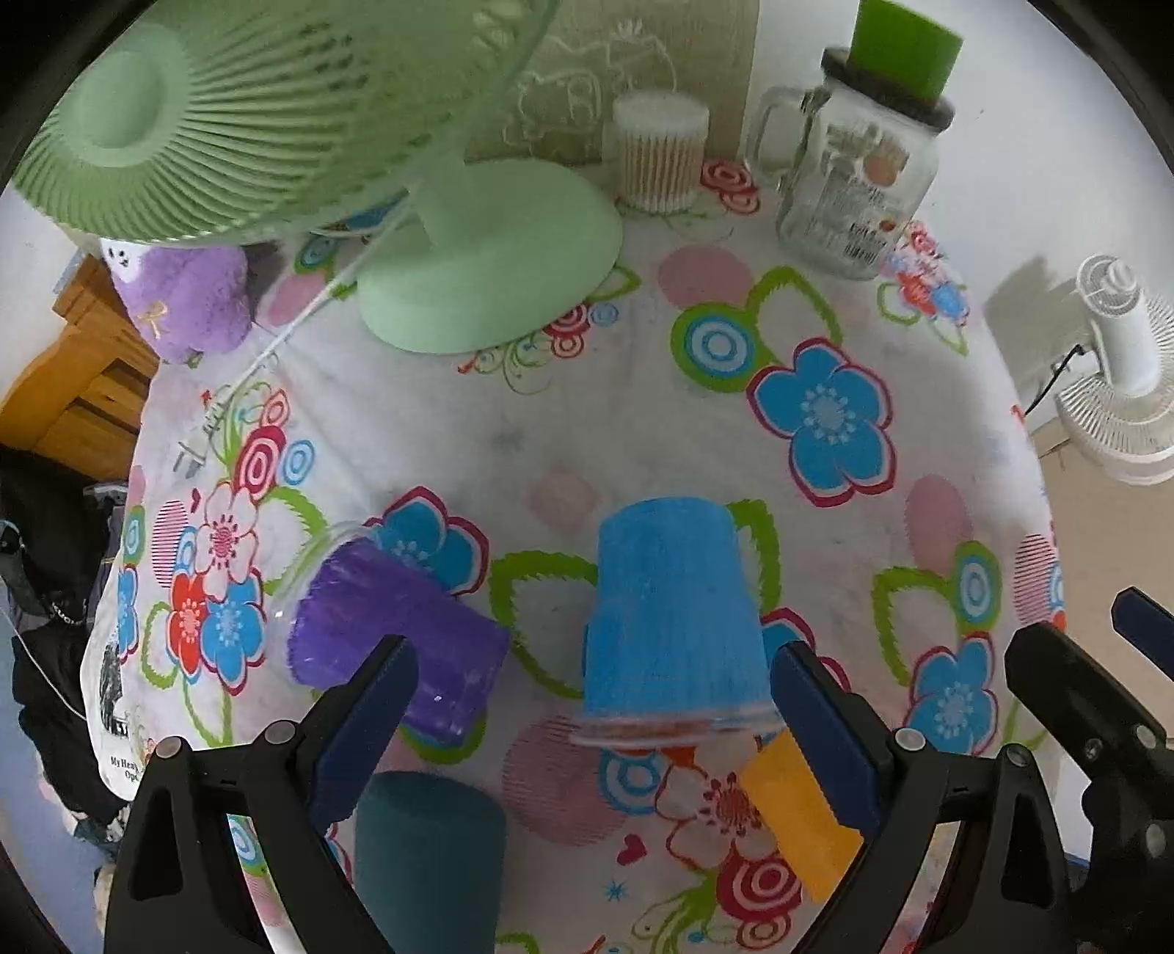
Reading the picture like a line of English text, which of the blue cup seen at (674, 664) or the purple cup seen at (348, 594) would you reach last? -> the blue cup
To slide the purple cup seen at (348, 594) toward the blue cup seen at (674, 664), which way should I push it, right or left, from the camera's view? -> right
